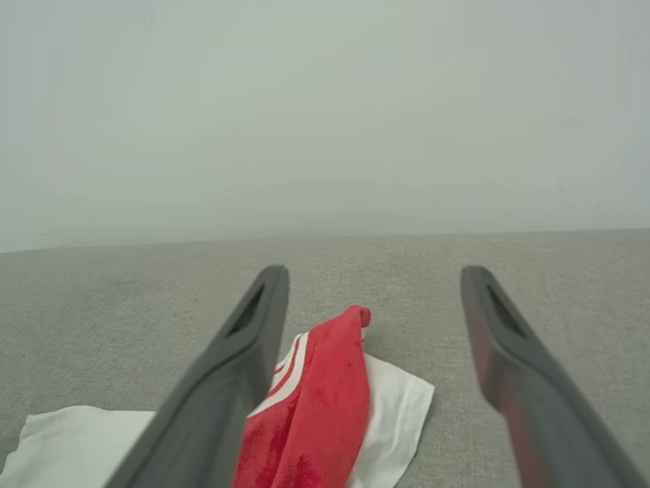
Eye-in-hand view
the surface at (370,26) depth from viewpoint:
21.4 in.
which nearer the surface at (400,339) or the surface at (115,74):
The surface at (400,339).
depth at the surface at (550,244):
16.7 in.
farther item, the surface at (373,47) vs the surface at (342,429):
The surface at (373,47).
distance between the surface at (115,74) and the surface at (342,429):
24.7 in.
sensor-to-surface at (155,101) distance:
26.1 in.
